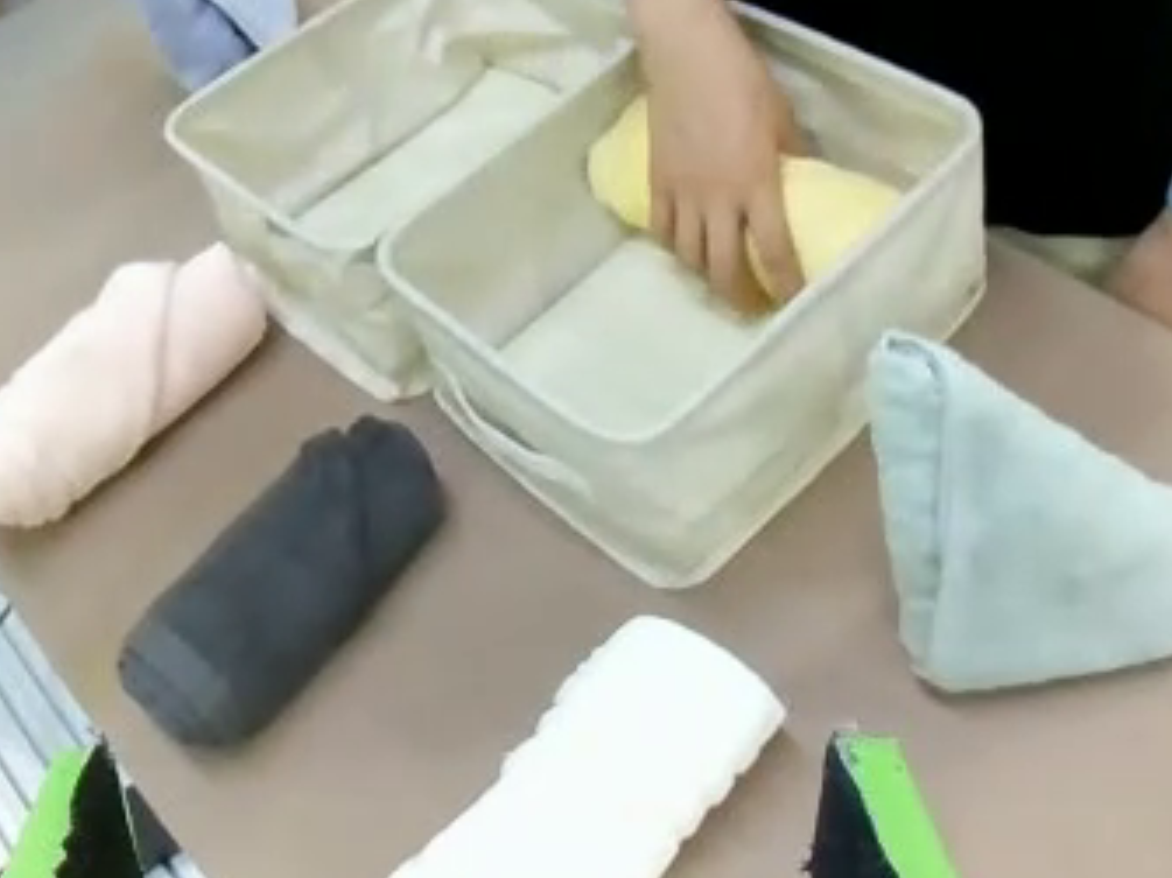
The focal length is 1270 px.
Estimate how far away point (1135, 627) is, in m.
0.542
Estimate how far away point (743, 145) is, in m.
0.670
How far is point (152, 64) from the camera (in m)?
1.120
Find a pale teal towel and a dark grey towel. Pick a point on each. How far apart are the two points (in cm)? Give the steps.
Pale teal towel: at (1051, 561), depth ≈ 51.4 cm
Dark grey towel: at (302, 561), depth ≈ 65.8 cm
Offset in the image plane ≈ 34.3 cm
Depth offset = 65.8 − 51.4 = 14.4 cm
Distance = √(offset in the image plane² + depth offset²) = √(34.3² + 14.4²) = 37.2 cm
